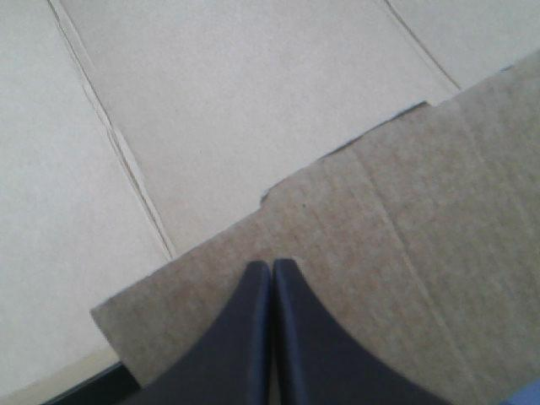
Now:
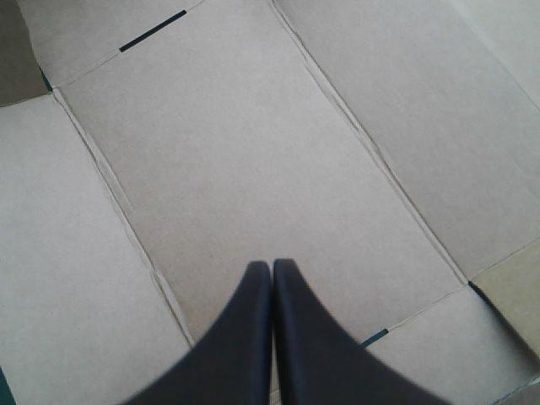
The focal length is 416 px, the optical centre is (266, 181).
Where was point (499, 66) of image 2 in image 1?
out of view
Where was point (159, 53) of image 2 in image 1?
out of view
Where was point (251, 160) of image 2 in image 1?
[223, 42]
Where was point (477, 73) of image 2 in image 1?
out of view
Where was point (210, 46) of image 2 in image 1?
out of view
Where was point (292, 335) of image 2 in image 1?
on the gripper
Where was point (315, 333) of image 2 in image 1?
on the gripper
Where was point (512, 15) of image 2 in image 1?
out of view
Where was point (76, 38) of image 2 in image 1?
out of view
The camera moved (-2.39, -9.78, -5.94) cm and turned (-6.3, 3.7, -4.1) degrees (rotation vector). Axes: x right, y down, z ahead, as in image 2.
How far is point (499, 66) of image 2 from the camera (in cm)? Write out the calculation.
Same point in image 1: out of view, so can't triangulate
Depth by eye ≈ 29.5 cm
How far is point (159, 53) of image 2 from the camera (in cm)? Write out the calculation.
Same point in image 1: out of view, so can't triangulate
Depth by eye ≈ 32.1 cm
